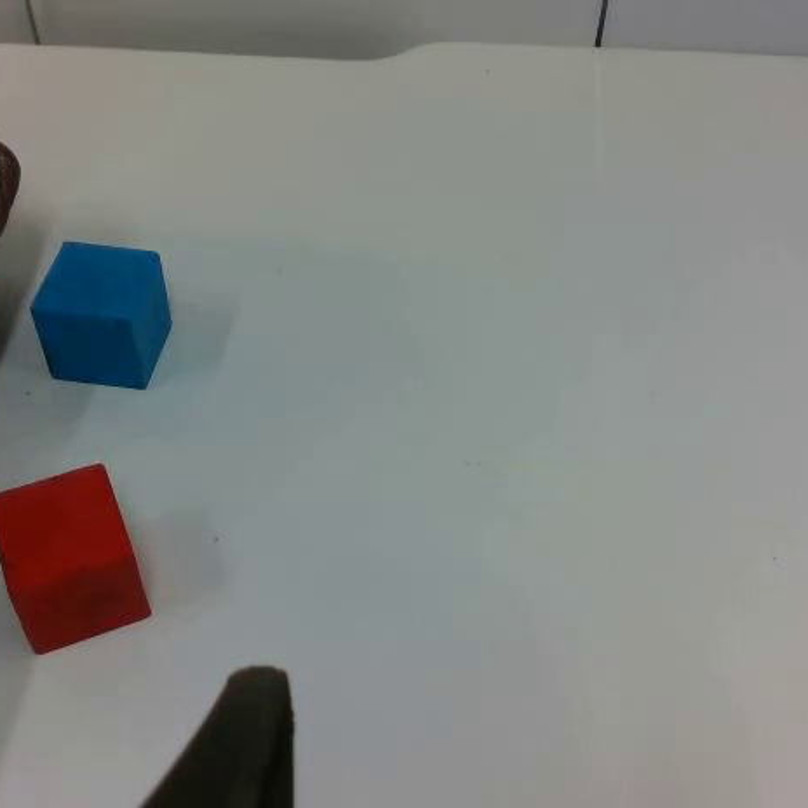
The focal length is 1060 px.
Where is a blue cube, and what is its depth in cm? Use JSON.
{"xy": [100, 305], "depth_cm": 49.3}
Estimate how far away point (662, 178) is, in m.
0.626
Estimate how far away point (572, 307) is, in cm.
55.6
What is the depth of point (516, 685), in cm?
41.5
